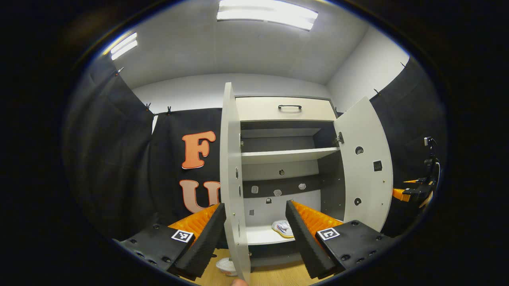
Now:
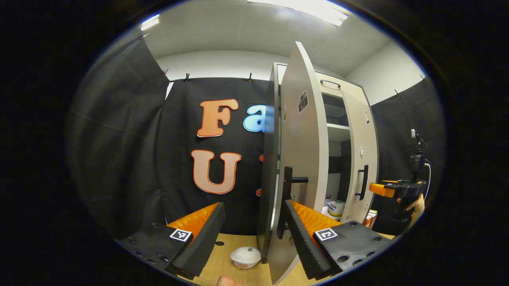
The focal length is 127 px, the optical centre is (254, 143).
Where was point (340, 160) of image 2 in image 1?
[318, 177]
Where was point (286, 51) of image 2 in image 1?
[263, 68]
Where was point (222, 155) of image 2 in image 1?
[205, 184]
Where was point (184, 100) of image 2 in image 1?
[168, 134]
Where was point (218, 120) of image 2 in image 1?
[199, 152]
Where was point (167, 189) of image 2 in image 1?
[163, 214]
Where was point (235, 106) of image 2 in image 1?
[213, 138]
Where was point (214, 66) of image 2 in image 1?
[196, 94]
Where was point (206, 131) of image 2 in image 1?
[189, 163]
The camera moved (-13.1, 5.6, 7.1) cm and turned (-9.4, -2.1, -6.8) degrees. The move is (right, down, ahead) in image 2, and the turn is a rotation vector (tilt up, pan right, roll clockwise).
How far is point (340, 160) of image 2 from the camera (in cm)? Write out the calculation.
In image 1: (318, 177)
Lens distortion: too large to triangulate
Estimated depth ≈ 67.3 cm
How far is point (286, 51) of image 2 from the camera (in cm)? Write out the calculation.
In image 1: (263, 68)
Lens distortion: too large to triangulate
Estimated depth ≈ 163.6 cm
